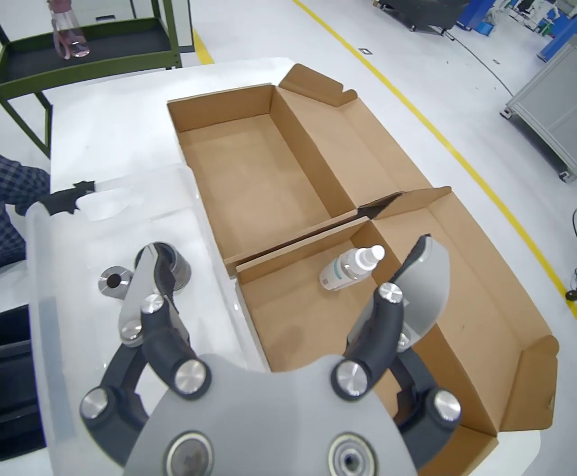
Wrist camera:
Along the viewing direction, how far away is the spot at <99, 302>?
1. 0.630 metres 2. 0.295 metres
2
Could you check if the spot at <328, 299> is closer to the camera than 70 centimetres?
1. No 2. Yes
2
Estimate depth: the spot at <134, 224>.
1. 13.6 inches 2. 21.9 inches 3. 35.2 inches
1
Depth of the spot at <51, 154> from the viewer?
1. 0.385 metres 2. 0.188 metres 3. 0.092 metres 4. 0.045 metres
1
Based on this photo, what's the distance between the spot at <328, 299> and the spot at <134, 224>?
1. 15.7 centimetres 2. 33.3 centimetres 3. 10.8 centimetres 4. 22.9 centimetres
2
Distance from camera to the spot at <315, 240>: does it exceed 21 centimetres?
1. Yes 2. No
1
